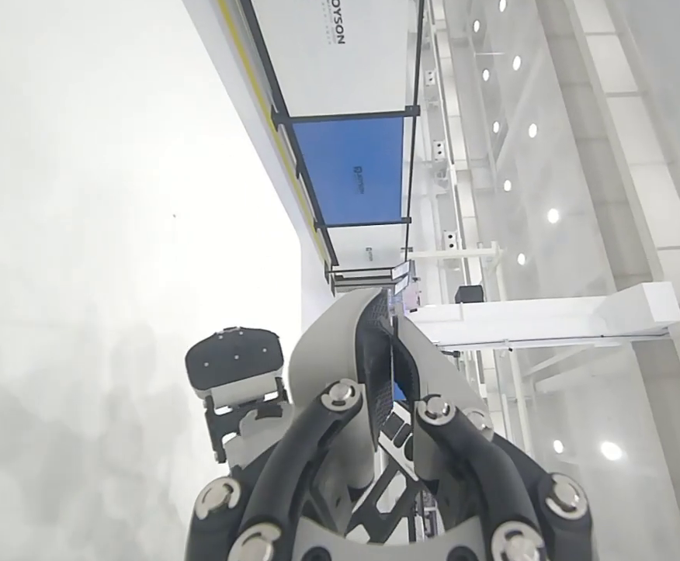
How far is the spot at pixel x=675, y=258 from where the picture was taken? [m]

Approx. 2.26 m

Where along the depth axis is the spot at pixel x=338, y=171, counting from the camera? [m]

Approx. 2.95 m

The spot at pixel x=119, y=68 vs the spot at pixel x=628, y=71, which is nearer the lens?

The spot at pixel x=119, y=68

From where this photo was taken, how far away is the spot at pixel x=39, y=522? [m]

Approx. 0.19 m

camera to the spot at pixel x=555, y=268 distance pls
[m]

Approx. 3.81 m

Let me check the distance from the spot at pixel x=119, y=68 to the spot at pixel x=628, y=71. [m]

Approx. 4.16 m

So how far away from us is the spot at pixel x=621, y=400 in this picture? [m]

Approx. 2.83 m

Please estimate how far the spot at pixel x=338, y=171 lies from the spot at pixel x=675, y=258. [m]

Approx. 2.61 m

